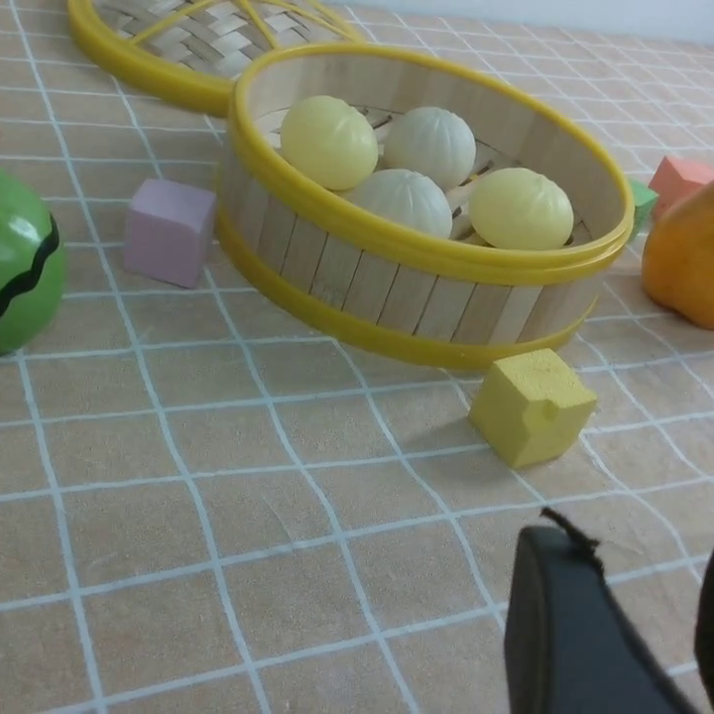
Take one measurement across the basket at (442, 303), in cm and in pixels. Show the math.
Real size ≈ 19.4 cm
Edge pixels: (226, 143), (603, 273)
Apparent size = sqrt((603 - 226)^2 + (273 - 143)^2) = 399 px
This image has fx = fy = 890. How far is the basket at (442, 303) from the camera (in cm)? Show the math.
Distance = focal length * real size / apparent size = 890 * 19.4 / 399 = 43.3 cm
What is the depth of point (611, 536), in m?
0.376
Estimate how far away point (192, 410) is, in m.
0.372
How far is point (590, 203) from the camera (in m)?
0.501
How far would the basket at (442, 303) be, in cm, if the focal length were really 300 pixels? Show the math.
Distance = focal length * real size / apparent size = 300 * 19.4 / 399 = 14.6 cm
